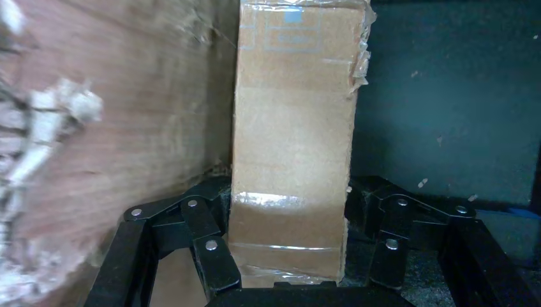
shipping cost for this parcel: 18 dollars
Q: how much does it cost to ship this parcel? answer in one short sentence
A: it costs 18 dollars to ship.
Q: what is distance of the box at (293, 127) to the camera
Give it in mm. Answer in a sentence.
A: I'd say 129mm.
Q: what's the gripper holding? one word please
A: box
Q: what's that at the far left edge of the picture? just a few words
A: crumpled whitish, plastic-looking stuff
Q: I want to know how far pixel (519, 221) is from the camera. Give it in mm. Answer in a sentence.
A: That's 218mm.
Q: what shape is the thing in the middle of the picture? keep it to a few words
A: a long rectangle
